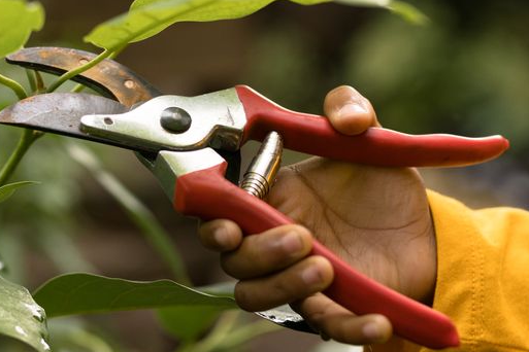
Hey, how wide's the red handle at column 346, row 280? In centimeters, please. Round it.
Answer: 2 centimetres
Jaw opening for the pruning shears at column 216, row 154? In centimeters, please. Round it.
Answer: 5 centimetres
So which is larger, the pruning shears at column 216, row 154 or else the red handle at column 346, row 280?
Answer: the pruning shears
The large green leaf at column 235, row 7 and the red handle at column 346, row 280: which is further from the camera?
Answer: the red handle
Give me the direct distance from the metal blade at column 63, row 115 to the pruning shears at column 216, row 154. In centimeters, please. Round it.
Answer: 7 centimetres
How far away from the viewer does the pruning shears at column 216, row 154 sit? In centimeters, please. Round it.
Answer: 59 centimetres
